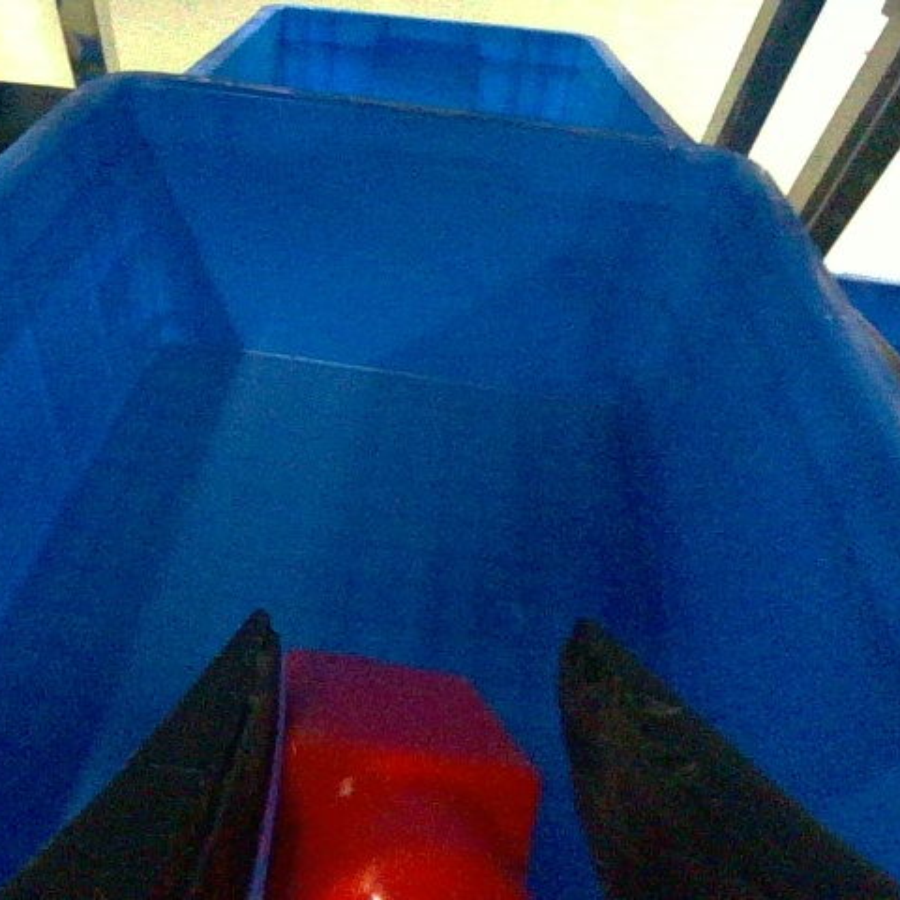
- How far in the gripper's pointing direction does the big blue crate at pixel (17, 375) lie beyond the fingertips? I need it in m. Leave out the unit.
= 0.197
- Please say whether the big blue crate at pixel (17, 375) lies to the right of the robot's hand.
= no
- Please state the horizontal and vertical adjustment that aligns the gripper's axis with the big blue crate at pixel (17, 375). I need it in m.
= 0.139 left; 0.047 down
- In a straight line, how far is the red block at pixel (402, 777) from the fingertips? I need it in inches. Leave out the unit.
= 0.9
